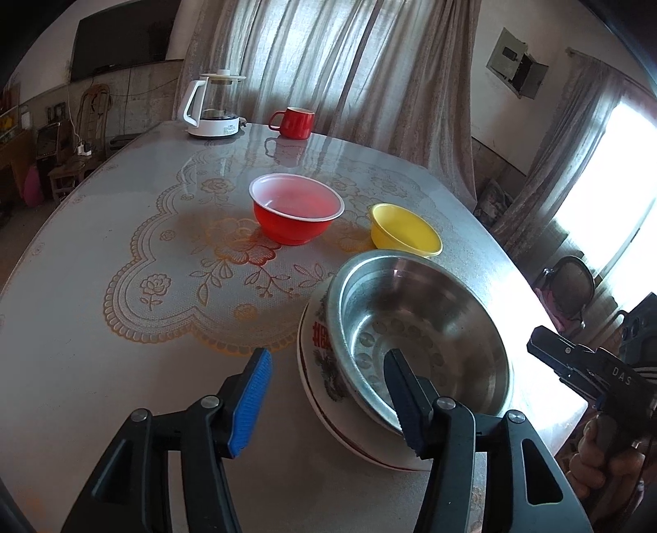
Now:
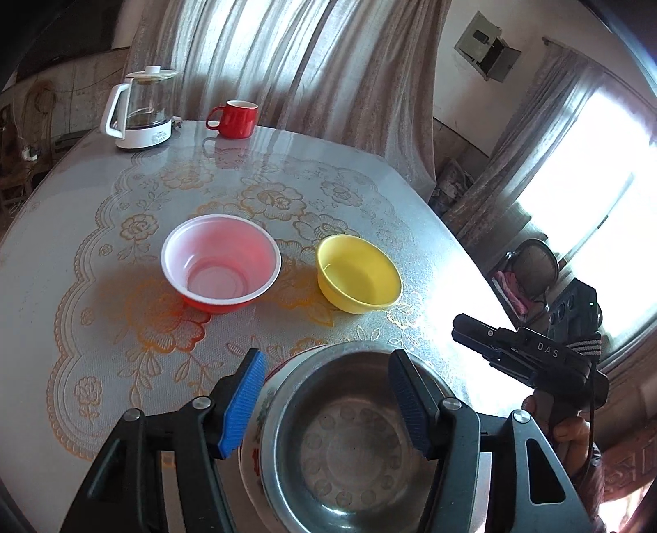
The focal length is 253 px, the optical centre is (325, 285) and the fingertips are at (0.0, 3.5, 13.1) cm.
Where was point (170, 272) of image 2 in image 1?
[256, 199]
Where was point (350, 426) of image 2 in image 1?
[400, 335]
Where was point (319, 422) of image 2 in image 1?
[372, 326]
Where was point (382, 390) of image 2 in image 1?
[429, 312]
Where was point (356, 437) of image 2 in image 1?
[405, 346]
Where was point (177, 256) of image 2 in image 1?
[262, 195]
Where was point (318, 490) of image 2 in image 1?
[370, 382]
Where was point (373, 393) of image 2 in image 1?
[420, 314]
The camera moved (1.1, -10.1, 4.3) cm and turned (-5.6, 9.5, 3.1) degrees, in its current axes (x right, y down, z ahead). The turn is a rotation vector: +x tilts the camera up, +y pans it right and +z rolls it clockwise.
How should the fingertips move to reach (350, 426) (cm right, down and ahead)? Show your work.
Same point in image 1: (400, 335)
Lens distortion: too large to triangulate
Depth ≈ 19.5 cm
Right of the camera ≈ 2.2 cm
Down from the camera ≈ 12.2 cm
Offset = (right, down, depth) − fingertips = (2.2, 12.2, 19.5) − (0.0, 3.5, 13.1) = (2.2, 8.7, 6.4) cm
Would closing now pinch that exact spot? no
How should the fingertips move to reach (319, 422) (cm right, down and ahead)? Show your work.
Same point in image 1: (372, 326)
Lens distortion: too large to triangulate
Depth ≈ 18.7 cm
Right of the camera ≈ -0.6 cm
Down from the camera ≈ 11.3 cm
Offset = (right, down, depth) − fingertips = (-0.6, 11.3, 18.7) − (0.0, 3.5, 13.1) = (-0.6, 7.8, 5.6) cm
Would closing now pinch that exact spot? no
